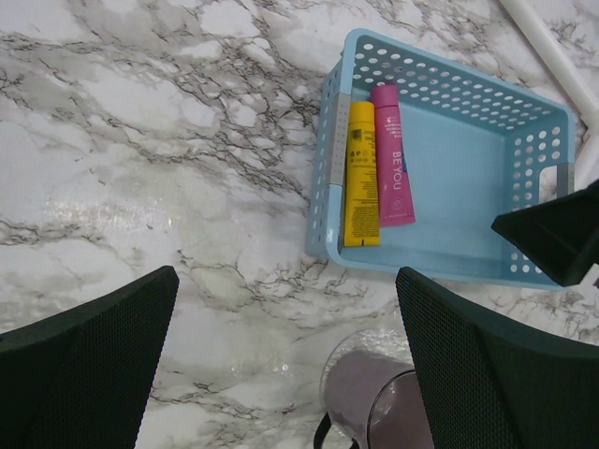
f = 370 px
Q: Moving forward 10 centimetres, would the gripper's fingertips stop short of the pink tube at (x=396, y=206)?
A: yep
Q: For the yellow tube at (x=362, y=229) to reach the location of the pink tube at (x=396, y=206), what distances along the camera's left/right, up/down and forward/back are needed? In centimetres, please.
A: 4.0 centimetres right, 2.6 centimetres up, 1.9 centimetres forward
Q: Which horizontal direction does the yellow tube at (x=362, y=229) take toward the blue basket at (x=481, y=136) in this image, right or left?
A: right
